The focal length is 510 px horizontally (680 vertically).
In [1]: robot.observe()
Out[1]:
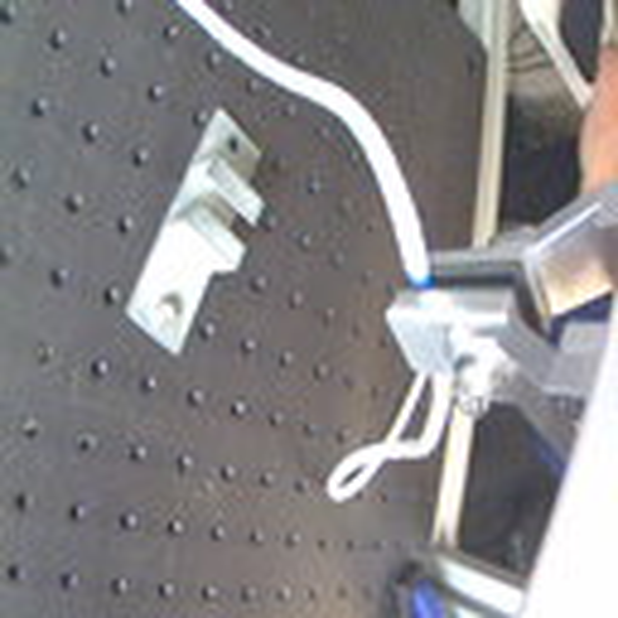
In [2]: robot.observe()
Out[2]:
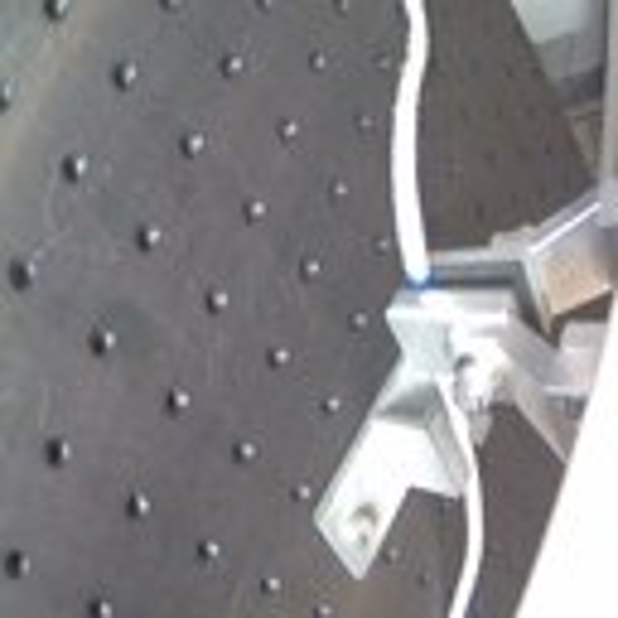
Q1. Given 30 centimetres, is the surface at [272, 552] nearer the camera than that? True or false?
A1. true

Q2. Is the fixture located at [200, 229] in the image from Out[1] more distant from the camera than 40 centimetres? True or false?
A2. false

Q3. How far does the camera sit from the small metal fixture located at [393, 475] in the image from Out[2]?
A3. ~18.7 centimetres

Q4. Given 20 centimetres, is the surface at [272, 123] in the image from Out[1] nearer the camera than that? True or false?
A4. false

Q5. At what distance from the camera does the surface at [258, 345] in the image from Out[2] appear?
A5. ~15.7 centimetres

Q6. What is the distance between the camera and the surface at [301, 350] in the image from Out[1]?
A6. ~28.6 centimetres

